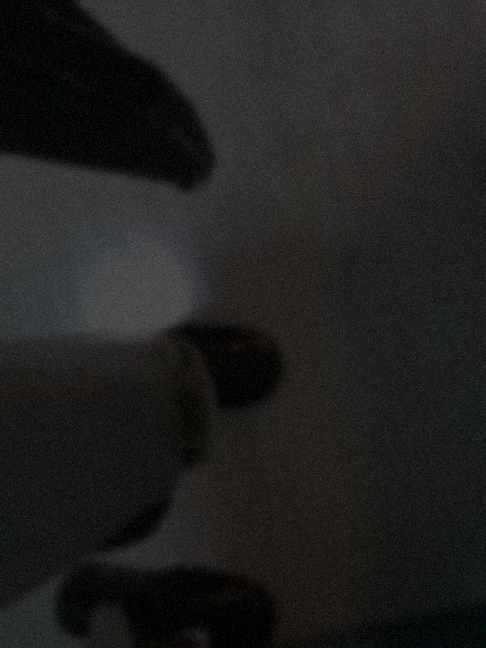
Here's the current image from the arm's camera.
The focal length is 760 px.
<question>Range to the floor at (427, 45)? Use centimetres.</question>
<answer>60.0 centimetres</answer>
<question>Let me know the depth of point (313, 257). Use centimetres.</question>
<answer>59.6 centimetres</answer>
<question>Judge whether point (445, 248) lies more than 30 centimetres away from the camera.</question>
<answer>yes</answer>
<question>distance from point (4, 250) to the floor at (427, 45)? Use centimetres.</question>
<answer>37.7 centimetres</answer>
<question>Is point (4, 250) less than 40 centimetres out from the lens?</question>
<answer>no</answer>
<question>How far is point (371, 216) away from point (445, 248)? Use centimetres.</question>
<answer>6.5 centimetres</answer>
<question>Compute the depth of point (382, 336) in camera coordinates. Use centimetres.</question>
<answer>59.9 centimetres</answer>
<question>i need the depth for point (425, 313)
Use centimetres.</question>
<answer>59.7 centimetres</answer>
